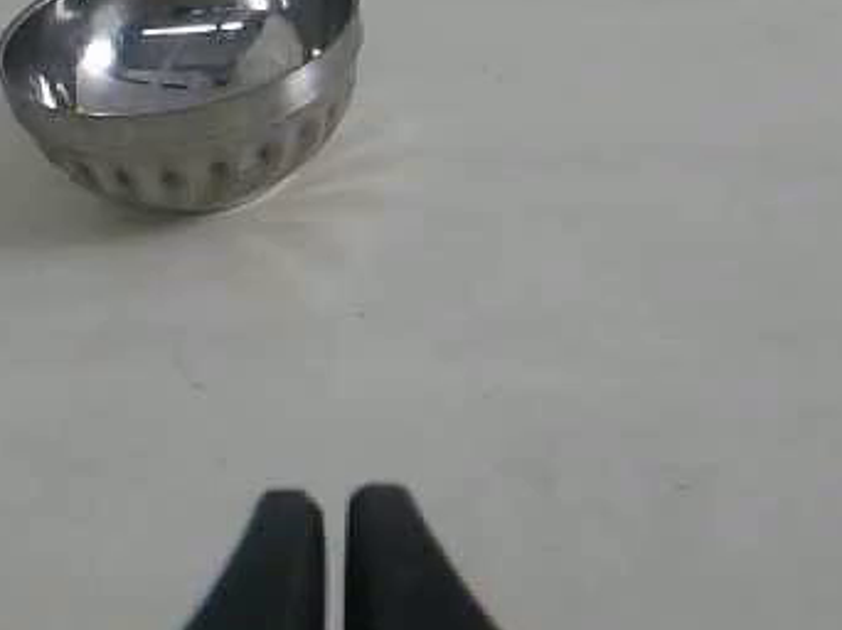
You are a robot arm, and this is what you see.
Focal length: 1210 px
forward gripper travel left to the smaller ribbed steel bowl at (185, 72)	374 millimeters
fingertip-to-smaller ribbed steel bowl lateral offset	57 millimeters left
